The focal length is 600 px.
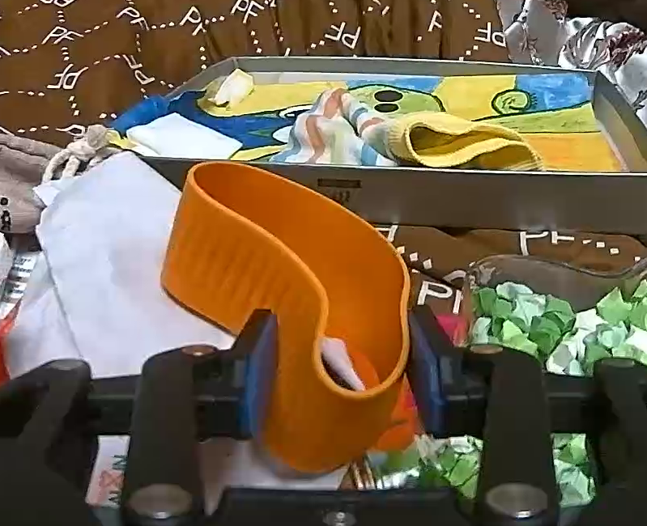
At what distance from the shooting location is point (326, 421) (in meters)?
0.132

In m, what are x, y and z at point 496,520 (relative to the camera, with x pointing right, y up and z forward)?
(0.018, -0.027, 0.057)

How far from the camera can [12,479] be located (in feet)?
0.183

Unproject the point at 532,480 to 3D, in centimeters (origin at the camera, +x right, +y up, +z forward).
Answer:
(2.4, -2.6, 6.4)

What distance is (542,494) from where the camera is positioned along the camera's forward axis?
2.37 inches

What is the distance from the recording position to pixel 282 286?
0.488 ft

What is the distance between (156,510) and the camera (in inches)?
2.27

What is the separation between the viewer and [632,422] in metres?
0.071

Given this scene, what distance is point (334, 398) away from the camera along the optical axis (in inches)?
5.09

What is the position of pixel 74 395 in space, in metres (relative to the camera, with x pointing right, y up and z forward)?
(-0.039, -0.021, 0.087)

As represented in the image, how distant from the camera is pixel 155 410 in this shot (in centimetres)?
8.4

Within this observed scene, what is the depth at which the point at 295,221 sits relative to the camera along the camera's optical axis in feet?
0.608
